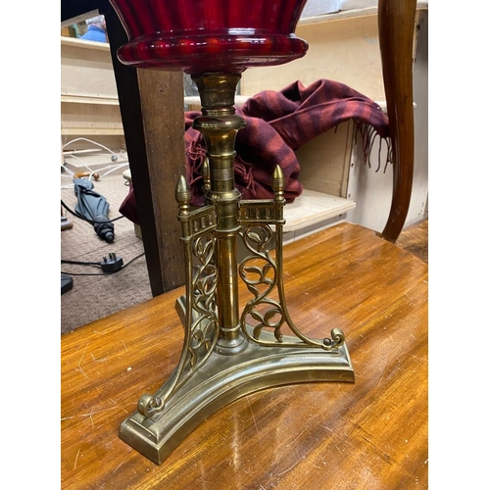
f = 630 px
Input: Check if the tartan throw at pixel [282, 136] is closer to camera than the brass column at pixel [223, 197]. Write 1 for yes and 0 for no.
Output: 0
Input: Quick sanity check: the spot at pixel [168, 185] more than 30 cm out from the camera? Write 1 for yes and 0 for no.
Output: 1
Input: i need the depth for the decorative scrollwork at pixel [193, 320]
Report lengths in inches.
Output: I'd estimate 23.0 in.
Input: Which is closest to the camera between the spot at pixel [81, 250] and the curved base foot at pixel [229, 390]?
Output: That's the curved base foot at pixel [229, 390].
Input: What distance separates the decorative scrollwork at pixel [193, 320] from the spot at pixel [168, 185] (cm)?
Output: They're about 24.7 cm apart.
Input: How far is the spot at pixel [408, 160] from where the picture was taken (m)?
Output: It's about 0.868 m away.
